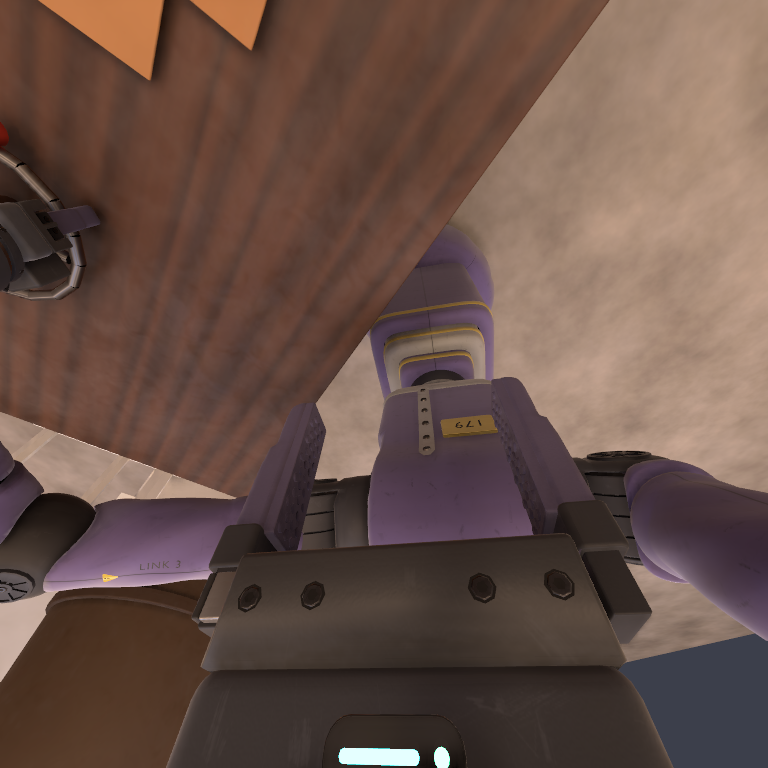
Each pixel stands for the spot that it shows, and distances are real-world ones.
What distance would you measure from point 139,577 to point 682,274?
154.0 centimetres

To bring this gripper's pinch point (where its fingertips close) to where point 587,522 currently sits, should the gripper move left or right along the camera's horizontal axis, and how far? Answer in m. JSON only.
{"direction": "right", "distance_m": 0.037}

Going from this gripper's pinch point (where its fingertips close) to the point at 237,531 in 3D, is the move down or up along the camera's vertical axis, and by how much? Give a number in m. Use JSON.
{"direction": "down", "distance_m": 0.030}

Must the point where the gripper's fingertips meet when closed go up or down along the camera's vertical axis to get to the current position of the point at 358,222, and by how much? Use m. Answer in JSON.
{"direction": "up", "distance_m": 0.177}

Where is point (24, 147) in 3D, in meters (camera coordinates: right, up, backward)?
(-0.339, 0.223, -0.302)

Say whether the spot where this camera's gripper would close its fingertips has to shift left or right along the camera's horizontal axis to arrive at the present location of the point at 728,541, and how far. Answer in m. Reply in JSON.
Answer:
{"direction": "right", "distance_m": 0.174}

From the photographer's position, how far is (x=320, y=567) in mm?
65

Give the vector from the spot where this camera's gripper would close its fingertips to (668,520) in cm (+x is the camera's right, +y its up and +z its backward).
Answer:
(18.5, -8.3, -8.6)

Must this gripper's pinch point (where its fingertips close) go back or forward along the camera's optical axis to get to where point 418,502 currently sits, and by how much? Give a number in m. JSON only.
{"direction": "forward", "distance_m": 0.156}

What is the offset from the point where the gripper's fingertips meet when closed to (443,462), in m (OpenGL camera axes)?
(0.051, -0.068, -0.186)

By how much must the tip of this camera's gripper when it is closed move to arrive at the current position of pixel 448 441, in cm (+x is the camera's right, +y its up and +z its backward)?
(6.6, -5.7, -23.5)

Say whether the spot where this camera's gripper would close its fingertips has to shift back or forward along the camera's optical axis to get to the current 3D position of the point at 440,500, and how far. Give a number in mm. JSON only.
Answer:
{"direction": "forward", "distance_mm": 153}

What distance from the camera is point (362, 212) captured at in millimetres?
326

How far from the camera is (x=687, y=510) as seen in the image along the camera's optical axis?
206 mm

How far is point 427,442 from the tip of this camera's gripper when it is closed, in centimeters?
24.8

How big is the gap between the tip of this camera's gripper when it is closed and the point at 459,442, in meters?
0.245

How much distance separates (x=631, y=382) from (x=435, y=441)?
1367 millimetres

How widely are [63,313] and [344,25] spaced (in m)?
0.447

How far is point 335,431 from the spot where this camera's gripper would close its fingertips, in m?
1.466

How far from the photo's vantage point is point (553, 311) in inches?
45.63
